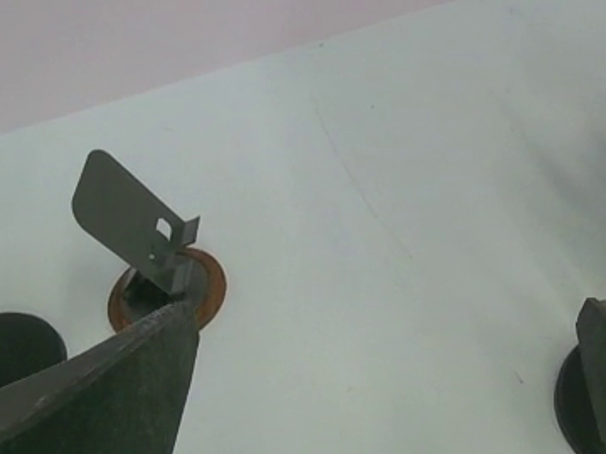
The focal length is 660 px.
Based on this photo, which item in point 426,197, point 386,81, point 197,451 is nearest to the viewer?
point 197,451

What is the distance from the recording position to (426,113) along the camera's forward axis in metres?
0.631

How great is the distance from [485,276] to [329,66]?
32.2 centimetres

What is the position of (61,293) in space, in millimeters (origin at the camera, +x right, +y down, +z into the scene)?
(-196, 55, 572)

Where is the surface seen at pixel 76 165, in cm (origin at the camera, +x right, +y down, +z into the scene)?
(-21.8, -6.0, 67.9)

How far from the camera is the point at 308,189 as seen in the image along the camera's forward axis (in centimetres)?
59.4

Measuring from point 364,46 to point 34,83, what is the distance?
33.8cm

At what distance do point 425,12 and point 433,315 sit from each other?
1.353 feet

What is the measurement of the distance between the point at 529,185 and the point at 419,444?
0.810 feet

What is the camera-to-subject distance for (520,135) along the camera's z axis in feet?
1.924

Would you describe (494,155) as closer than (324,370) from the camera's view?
No

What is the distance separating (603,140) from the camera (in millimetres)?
560

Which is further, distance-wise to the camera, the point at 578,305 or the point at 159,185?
the point at 159,185

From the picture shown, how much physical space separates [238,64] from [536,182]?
14.14 inches

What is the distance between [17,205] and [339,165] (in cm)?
30.4

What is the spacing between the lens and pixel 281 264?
544 millimetres

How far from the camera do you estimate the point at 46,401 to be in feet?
0.320

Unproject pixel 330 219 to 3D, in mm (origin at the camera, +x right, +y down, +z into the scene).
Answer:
(25, -6, 565)

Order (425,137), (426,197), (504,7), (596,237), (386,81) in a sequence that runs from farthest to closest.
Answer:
(504,7), (386,81), (425,137), (426,197), (596,237)

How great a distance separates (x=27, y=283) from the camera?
1.925ft

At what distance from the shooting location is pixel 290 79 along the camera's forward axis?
70.7cm

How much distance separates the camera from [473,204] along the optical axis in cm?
54.4

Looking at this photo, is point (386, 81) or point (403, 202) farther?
point (386, 81)
